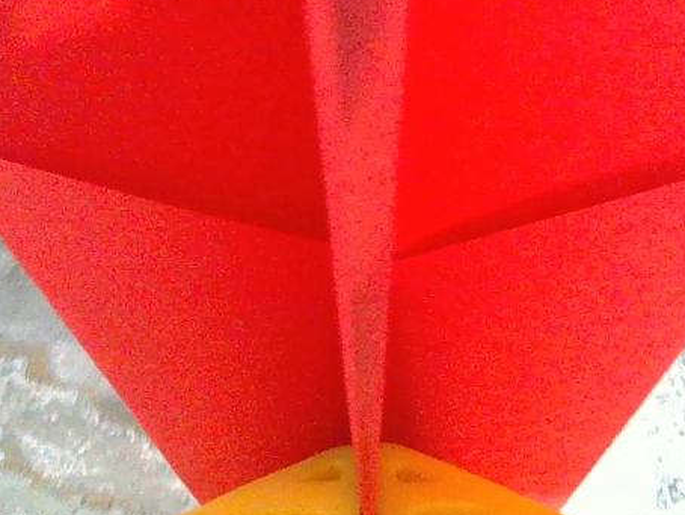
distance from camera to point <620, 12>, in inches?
2.9 in

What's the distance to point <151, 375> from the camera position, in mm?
87 mm

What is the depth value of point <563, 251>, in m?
0.079 m

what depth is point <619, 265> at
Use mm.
81 mm

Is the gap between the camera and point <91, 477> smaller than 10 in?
yes

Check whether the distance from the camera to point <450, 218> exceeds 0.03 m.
yes

